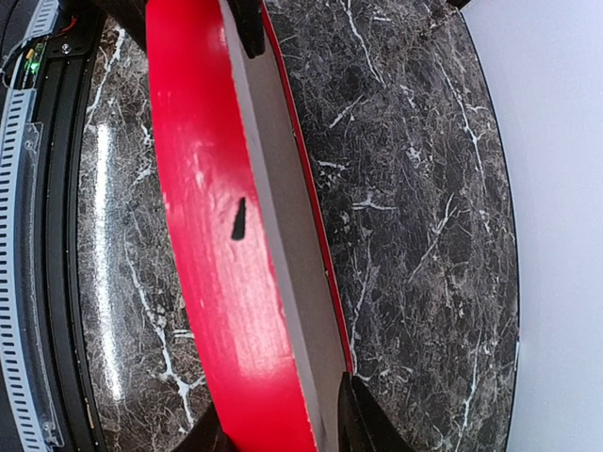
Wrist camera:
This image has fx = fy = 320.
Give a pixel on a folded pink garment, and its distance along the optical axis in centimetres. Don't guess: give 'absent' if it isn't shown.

absent

Locate a rail with one point. Don't guess: give 'absent' if it isn't shown.

(x=208, y=245)

